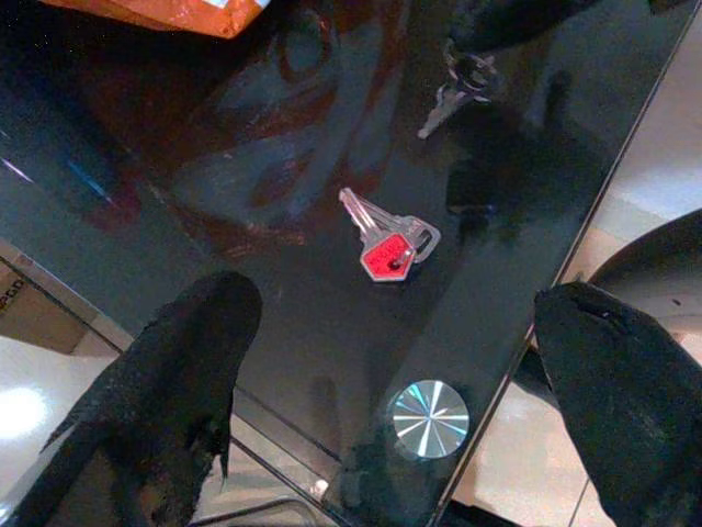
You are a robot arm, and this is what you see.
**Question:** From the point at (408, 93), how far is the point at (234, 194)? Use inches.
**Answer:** 4 in

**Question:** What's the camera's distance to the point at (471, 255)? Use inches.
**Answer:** 7 in

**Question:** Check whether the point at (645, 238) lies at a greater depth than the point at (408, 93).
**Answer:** Yes

